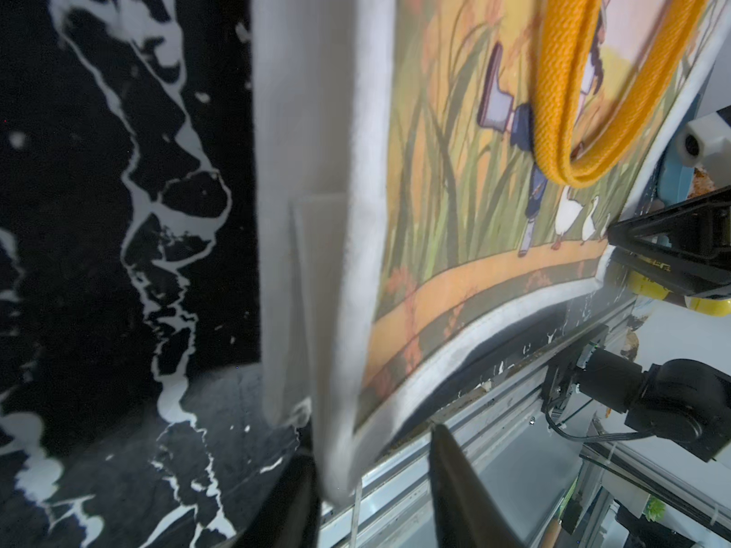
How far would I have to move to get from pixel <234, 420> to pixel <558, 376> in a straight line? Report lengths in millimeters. It's about 380 millimeters.
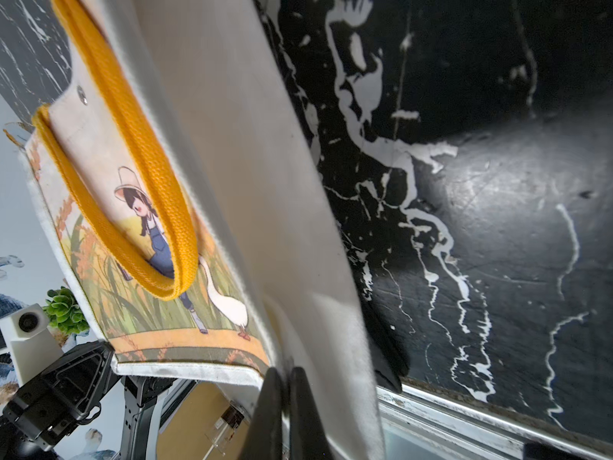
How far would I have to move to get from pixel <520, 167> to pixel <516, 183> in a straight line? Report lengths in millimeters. It's about 6 millimeters.
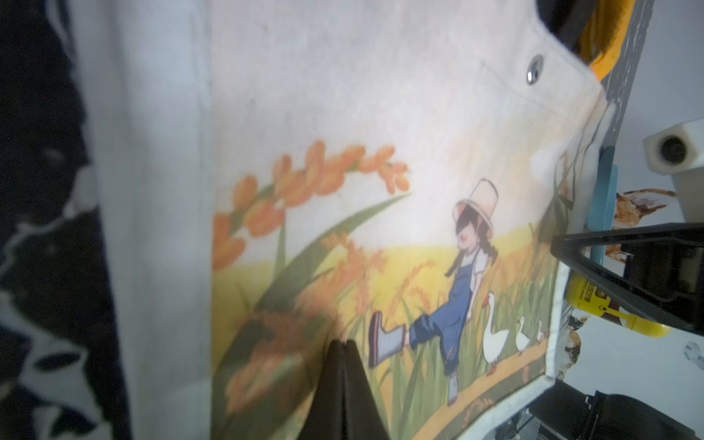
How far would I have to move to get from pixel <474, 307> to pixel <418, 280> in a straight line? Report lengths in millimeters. It's about 65 millimeters.
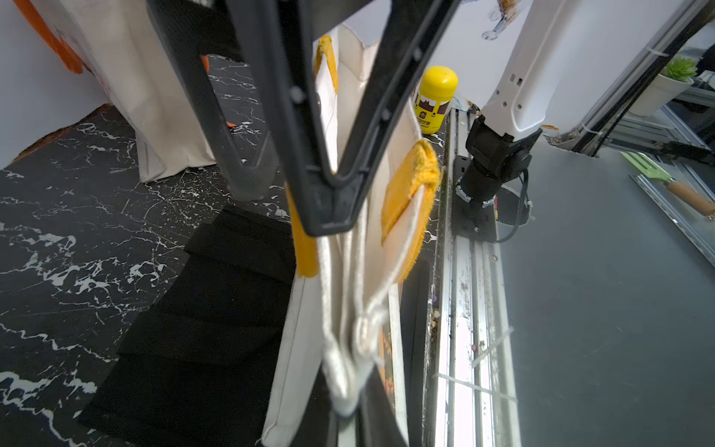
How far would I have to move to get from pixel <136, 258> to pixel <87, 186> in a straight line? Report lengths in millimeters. It's about 173 millimeters.
